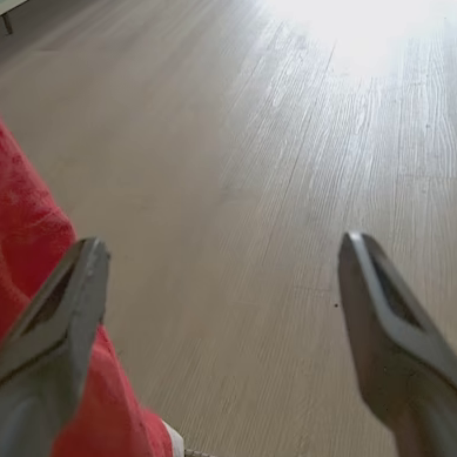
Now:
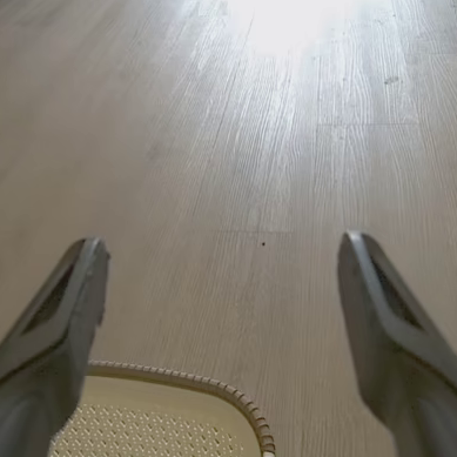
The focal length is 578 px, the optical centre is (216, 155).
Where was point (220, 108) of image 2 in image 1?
[294, 150]
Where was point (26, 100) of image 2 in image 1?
[98, 128]
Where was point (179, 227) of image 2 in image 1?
[247, 278]
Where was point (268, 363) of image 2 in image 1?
[338, 444]
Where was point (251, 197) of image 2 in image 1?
[325, 252]
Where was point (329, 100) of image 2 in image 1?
[411, 149]
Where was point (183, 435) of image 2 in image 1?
out of view
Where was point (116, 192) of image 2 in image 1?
[184, 233]
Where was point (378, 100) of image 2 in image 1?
out of view
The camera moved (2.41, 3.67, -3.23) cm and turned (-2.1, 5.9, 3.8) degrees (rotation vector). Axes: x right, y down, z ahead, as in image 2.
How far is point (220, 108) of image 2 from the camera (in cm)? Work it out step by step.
Match in image 1: (294, 150)
Lens distortion: small
Without the rotation = (294, 150) rotated by (2.1, -5.9, -3.8) degrees = (233, 126)
Shift in y = 126 − 108 = 18 px
Pixels from centre = 126 − 155 = -29 px
Depth = (focal length × move down − pixels from centre × move ahead) ÷ shift = (578 × 3.67 − (-29) × (-3.23)) ÷ 18 = (2121.26 − 93.67) ÷ 18 = 2027.59 ÷ 18 = 112.6 cm
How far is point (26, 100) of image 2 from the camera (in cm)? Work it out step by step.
Match in image 1: (98, 128)
Lens distortion: small
Without the rotation = (98, 128) rotated by (2.1, -5.9, -3.8) degrees = (32, 116)
Shift in y = 116 − 100 = 16 px
Pixels from centre = 116 − 155 = -39 px
Depth = (focal length × move down − pixels from centre × move ahead) ÷ shift = (578 × 3.67 − (-39) × (-3.23)) ÷ 16 = (2121.26 − 125.97) ÷ 16 = 1995.29 ÷ 16 = 124.7 cm
